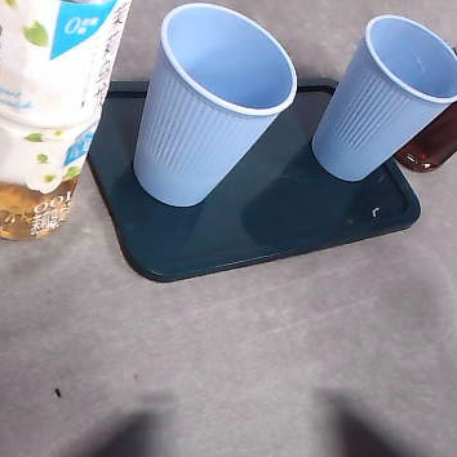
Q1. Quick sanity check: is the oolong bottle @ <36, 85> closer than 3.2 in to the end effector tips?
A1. No

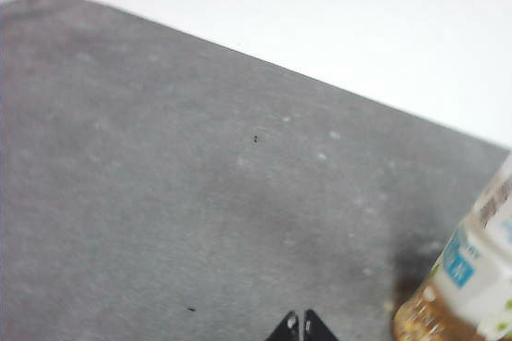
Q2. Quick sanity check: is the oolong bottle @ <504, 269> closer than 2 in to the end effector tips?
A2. No

